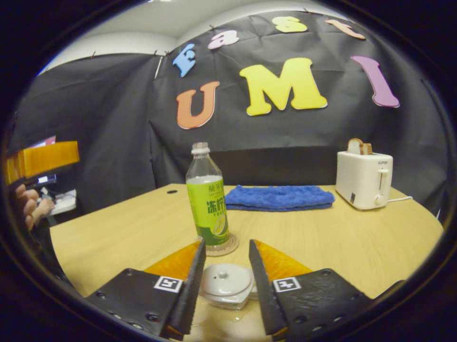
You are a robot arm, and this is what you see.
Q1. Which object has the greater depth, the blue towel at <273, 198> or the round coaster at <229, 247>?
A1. the blue towel

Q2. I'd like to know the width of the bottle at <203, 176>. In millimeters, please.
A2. 53 mm

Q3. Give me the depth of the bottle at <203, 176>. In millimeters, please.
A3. 214 mm

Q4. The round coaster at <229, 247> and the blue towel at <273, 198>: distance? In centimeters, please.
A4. 24.4 cm

